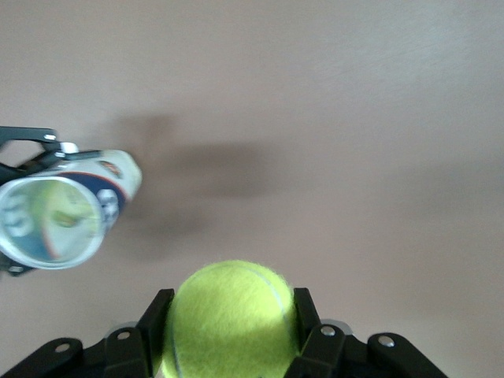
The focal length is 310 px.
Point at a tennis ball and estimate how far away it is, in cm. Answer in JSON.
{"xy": [230, 328], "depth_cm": 11.5}
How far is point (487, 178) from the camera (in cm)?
38.4
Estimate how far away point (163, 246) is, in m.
0.47
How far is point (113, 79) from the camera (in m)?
0.41
